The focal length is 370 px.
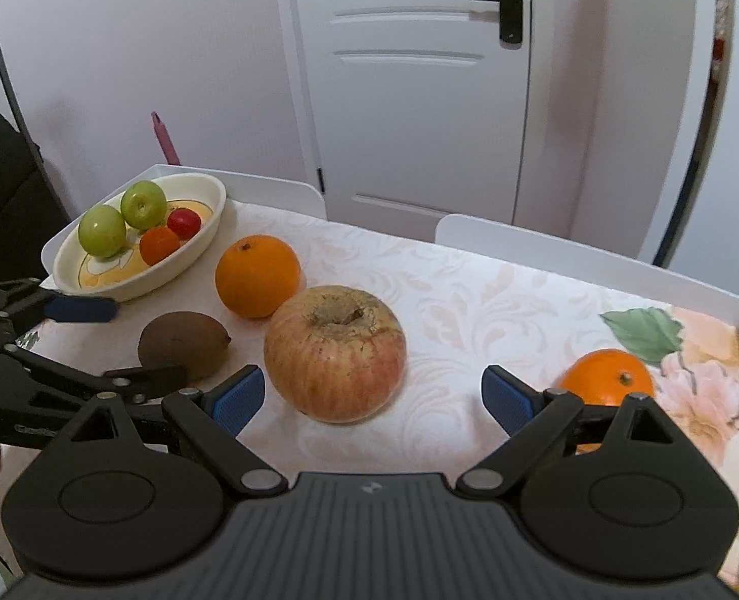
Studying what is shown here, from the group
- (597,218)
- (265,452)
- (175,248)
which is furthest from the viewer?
(597,218)

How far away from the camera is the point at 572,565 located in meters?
0.04

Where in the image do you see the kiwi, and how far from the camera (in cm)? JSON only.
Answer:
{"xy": [182, 343], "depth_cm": 20.8}

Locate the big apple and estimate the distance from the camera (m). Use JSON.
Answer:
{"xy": [335, 352], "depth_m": 0.163}

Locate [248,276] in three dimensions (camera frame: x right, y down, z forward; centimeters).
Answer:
(-7.8, -1.5, 23.5)

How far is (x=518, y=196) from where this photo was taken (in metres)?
1.12

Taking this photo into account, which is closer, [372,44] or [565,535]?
[565,535]

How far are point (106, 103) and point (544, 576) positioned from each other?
3.345ft

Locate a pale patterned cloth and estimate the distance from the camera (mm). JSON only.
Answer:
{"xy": [466, 314], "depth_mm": 250}

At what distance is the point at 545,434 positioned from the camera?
0.07 m

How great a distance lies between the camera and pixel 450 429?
19.3cm

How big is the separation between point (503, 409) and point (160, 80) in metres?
1.06

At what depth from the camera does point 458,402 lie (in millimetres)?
204

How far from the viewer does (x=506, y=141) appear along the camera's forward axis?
1.02 metres

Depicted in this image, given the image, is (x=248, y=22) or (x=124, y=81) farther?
(x=248, y=22)

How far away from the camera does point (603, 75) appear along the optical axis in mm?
648

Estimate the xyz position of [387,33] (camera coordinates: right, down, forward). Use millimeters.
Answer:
(56, -807, 935)

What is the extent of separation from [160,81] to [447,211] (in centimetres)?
102.5

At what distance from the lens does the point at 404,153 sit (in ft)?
4.00

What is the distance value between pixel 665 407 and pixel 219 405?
0.24 meters
